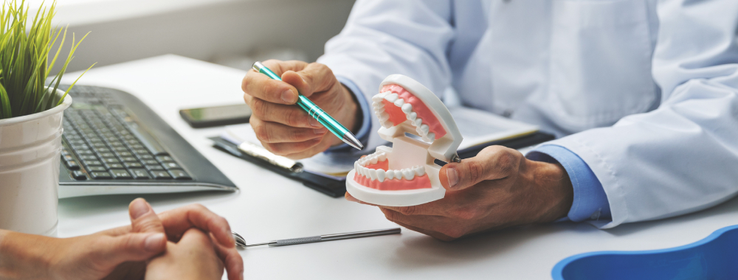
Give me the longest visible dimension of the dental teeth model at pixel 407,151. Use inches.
Probably 4 inches.
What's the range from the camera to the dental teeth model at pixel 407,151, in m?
About 0.58 metres.
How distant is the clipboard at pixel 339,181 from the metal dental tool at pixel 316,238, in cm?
Just about 13 centimetres.
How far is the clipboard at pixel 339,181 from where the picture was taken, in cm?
Approximately 73 centimetres.
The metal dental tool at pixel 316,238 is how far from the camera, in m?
Approximately 0.62 metres.
